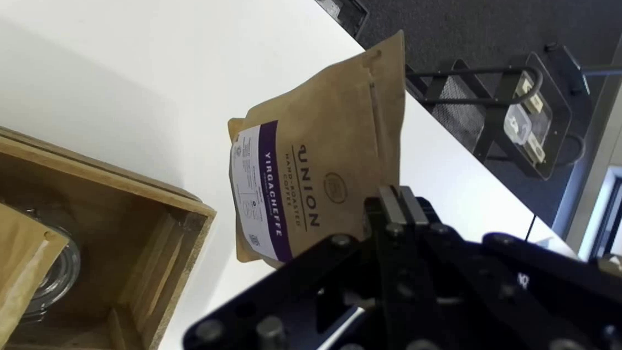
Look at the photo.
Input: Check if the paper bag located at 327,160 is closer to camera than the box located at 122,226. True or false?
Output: true
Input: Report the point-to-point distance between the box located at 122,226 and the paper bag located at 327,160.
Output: 464 mm
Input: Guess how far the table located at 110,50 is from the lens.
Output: 511 mm
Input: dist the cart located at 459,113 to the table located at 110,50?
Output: 1398 mm
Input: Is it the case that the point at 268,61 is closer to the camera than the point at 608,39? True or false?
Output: true
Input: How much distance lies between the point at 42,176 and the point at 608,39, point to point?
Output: 4068 mm
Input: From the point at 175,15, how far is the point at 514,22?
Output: 2451 mm
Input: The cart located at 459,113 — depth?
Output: 1581 mm
